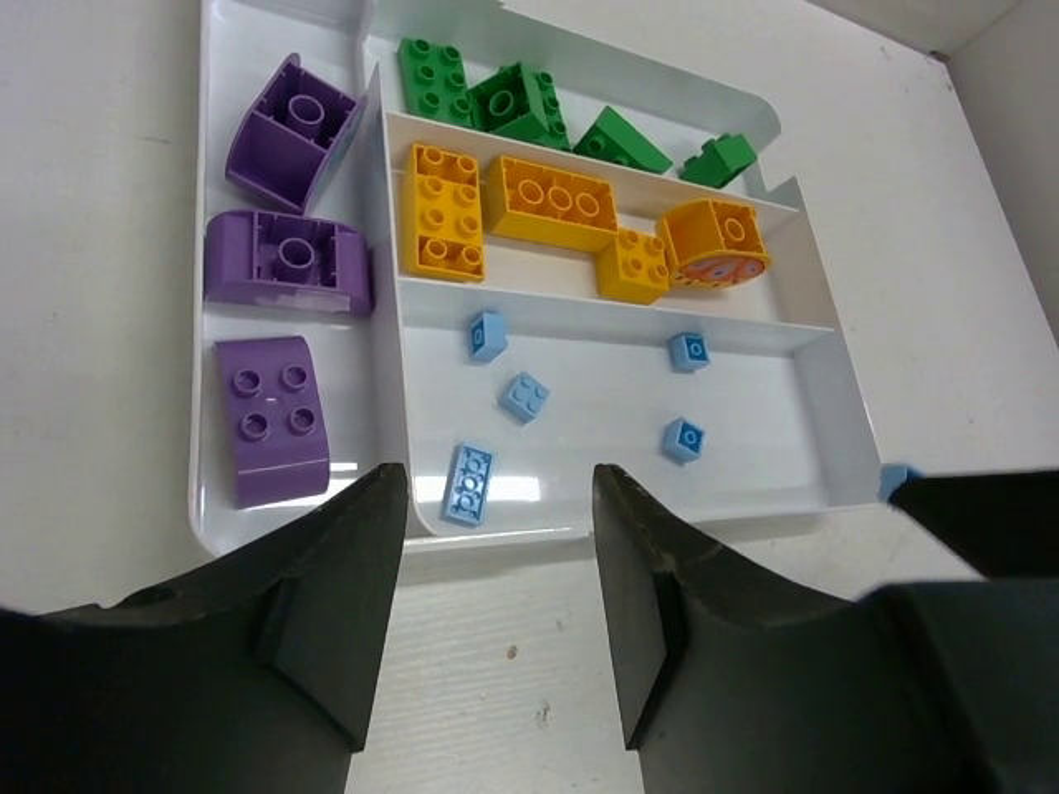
Question: How wide should I open the fingers to get around the yellow brick at x=541, y=205 (centimetres)?
Answer: 3.9 cm

Question: how far is the tray at x=778, y=404 from the yellow-orange brick at x=439, y=194 in real life
[centimetres]
Answer: 22.4 cm

Question: I'm curious how wide the yellow-orange brick at x=439, y=194 is. [centimetres]
Answer: 3.4 cm

Question: What's the biggest dimension of the yellow brick at x=541, y=205 (centimetres)?
Answer: 6.7 cm

